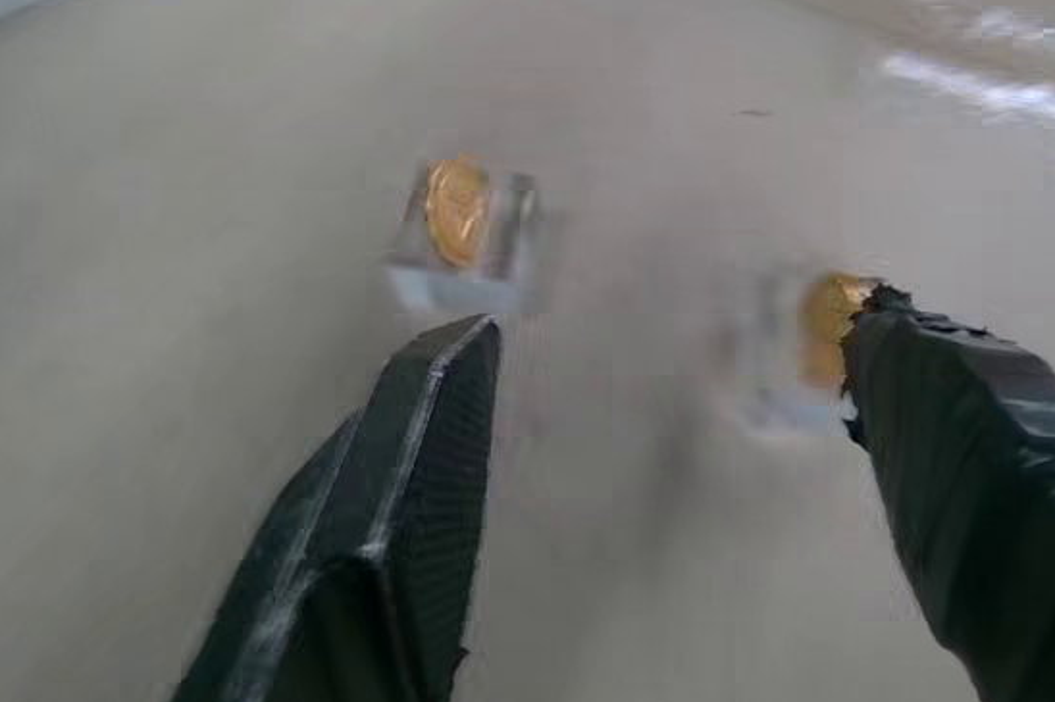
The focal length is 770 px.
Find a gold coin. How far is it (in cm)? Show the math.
Pixel: (455, 197)
Endpoints: (426, 212), (486, 212)
Span in the image = 486 − 426 = 60 px
Real span ≈ 1.3 cm
Depth = focal length × real span ÷ span in the image = 770 × 1.3 ÷ 60 = 16.7 cm
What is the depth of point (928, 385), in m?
0.080
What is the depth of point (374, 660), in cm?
6.3
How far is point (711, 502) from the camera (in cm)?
14.7
